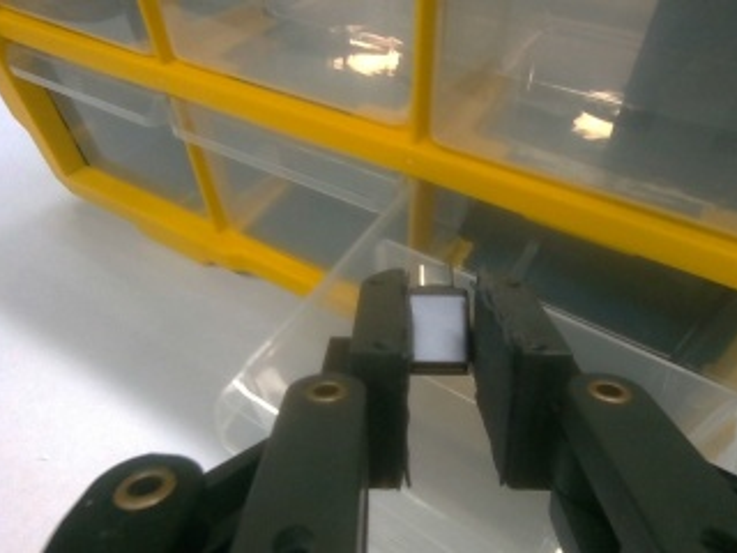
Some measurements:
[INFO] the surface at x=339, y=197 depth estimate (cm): 19.6
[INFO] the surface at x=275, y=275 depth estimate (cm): 27.2
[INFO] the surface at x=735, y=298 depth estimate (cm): 14.9
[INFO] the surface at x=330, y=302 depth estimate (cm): 14.9
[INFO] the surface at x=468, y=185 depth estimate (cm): 16.8
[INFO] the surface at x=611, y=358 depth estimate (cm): 13.5
